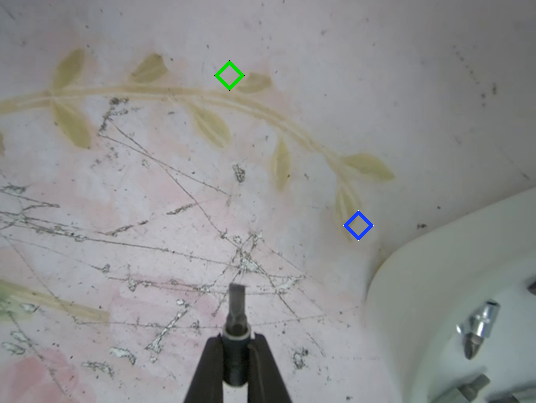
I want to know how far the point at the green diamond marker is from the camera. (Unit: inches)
About 5.5 inches
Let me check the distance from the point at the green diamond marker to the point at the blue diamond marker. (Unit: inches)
About 4.1 inches
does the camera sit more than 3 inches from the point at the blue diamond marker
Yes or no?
Yes
